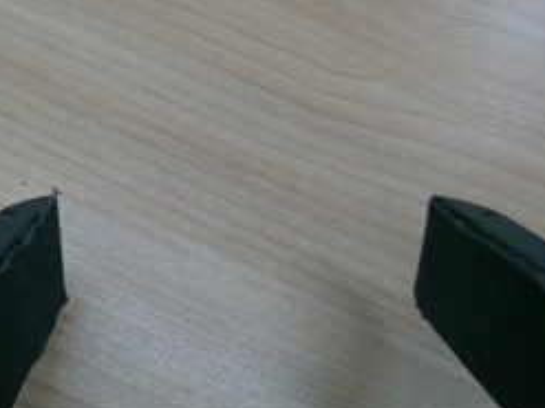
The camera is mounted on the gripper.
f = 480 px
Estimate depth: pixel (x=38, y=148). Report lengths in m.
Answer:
approx. 0.119 m
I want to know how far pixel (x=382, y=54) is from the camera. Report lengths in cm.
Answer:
approx. 16.7 cm
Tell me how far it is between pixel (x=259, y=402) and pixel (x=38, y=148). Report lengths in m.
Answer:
approx. 0.083 m
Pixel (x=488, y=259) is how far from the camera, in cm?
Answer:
approx. 7.9 cm
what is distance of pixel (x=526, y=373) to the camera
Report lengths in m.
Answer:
approx. 0.074 m
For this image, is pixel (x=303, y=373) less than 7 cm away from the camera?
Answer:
no
